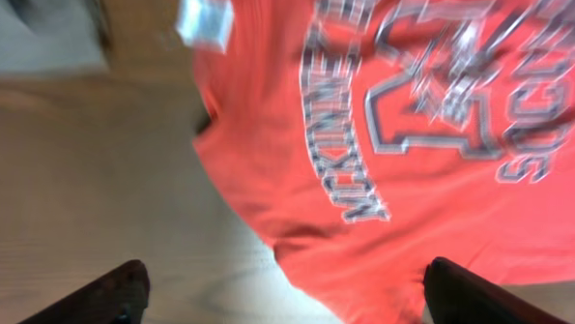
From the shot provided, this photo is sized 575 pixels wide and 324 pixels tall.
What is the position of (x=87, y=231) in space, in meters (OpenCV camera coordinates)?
(-0.189, 0.066, 0.293)

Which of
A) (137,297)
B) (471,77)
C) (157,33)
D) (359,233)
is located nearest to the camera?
(137,297)

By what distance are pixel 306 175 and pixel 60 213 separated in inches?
9.01

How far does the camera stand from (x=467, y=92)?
26.1 centimetres

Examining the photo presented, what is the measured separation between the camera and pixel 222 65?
0.245m

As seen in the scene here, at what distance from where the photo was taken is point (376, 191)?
0.288 metres

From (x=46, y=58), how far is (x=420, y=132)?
0.295 m

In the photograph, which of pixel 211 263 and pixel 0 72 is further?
pixel 211 263

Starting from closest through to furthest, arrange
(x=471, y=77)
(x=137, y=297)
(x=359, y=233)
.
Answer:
1. (x=137, y=297)
2. (x=471, y=77)
3. (x=359, y=233)

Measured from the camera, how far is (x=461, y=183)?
29.0cm

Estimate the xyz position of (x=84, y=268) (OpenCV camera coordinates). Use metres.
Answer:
(-0.201, 0.105, 0.307)

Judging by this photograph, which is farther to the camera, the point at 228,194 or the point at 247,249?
the point at 247,249

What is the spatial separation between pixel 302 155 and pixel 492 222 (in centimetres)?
20.3

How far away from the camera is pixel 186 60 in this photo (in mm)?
244

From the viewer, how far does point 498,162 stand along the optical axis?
0.284 m

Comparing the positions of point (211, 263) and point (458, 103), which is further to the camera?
point (211, 263)

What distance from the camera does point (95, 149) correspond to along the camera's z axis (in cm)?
26.6

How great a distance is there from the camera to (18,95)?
24.8 centimetres

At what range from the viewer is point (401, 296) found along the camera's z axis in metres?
0.335

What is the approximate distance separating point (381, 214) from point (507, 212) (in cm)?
12.7

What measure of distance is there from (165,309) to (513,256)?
0.369 m

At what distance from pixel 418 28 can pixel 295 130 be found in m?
0.124

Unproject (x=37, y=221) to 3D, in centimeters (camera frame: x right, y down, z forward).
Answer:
(-23.2, 5.6, 28.8)
